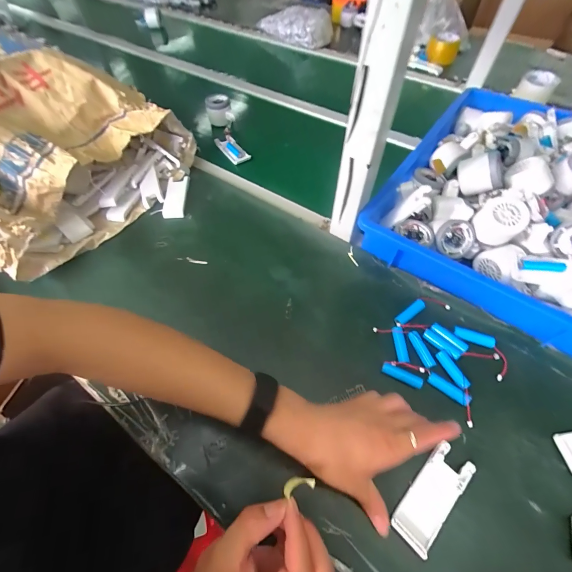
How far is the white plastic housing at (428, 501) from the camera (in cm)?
30.5
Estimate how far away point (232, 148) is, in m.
0.671
